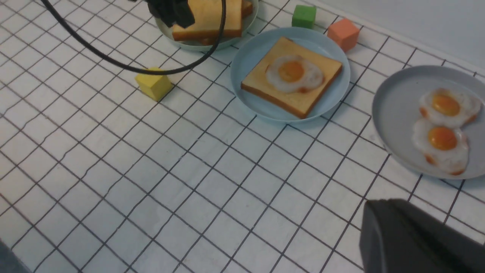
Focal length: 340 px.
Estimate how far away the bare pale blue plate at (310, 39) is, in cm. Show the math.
Physical size ≈ 18.9 cm
Opposite edges: (230, 75), (350, 75)
Size in the image = 350 − 230 = 120 px
Depth = focal length × physical size ÷ size in the image = 340 × 18.9 ÷ 120 = 53.5 cm
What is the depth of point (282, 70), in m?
0.537
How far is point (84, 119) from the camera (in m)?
0.546
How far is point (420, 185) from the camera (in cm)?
45.9
